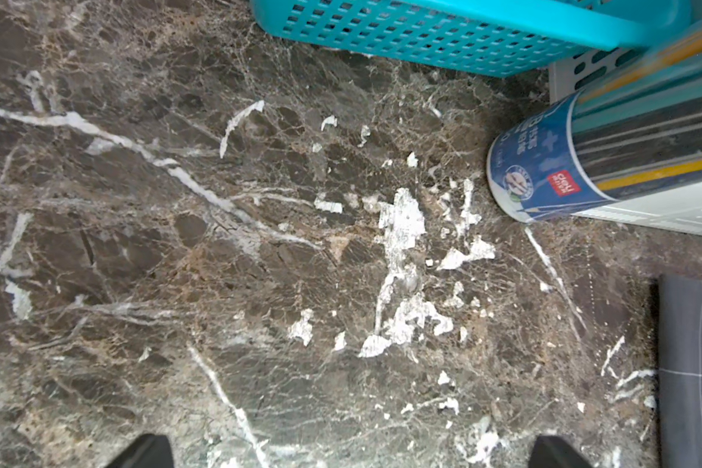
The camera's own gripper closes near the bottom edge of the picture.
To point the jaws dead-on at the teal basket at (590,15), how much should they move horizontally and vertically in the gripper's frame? 4.6 in right, 3.4 in up
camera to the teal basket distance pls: 7.6 in
